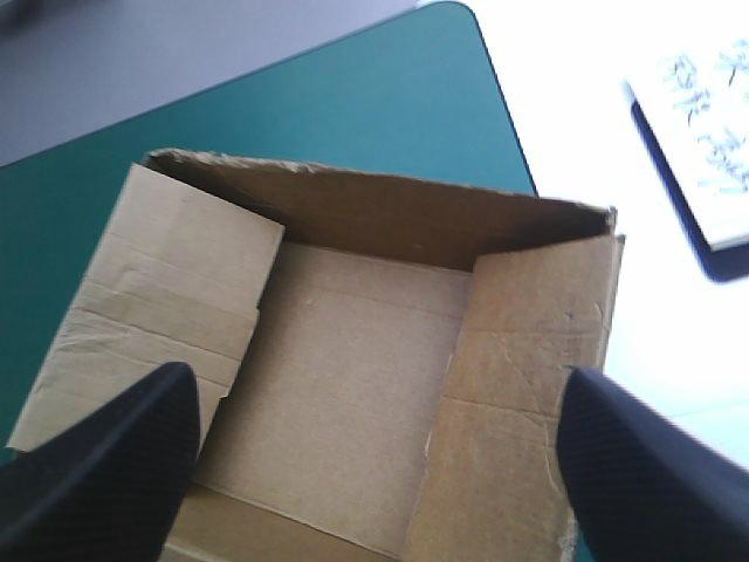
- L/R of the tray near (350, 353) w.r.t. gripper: left
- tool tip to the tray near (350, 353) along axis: 243 mm
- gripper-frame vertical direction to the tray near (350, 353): down
